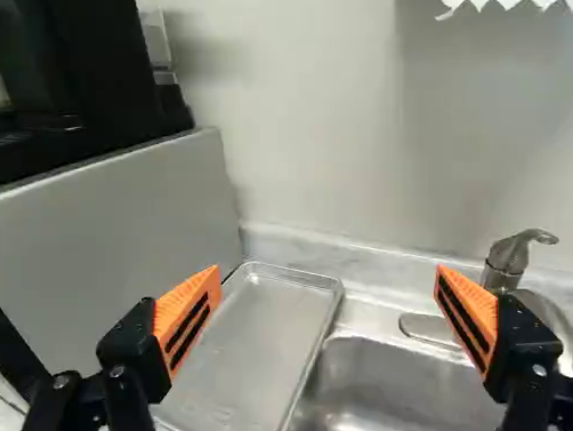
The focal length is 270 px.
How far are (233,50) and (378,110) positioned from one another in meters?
0.26

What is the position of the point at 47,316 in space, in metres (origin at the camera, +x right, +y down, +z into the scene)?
(-0.224, 0.095, 0.284)

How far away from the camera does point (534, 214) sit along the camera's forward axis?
0.36 metres

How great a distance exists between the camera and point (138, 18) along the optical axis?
339 millimetres

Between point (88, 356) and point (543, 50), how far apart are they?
2.121ft

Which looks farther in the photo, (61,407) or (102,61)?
(102,61)

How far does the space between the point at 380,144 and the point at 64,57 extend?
1.294 feet

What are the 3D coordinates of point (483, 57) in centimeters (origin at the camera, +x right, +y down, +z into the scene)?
(25.8, -20.8, 31.4)

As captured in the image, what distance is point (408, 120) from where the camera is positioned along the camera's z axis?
1.277 ft

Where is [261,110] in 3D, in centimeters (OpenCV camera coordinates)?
(-4.3, -18.7, 48.5)

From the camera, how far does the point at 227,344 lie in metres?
0.45

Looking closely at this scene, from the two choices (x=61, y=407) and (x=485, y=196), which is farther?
(x=485, y=196)

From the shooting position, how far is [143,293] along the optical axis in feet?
1.25

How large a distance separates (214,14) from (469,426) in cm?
77.6

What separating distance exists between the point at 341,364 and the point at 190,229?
0.33 meters

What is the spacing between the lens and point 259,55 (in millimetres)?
442

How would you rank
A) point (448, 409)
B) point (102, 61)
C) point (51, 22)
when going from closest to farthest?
point (51, 22), point (102, 61), point (448, 409)

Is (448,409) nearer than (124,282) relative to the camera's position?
No

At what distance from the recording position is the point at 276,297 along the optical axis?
52.3 centimetres

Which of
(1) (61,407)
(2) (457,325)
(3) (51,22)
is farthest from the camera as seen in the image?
(3) (51,22)

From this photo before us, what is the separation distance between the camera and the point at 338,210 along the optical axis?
51.3cm

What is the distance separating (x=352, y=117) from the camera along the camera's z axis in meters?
0.42

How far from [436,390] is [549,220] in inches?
12.60
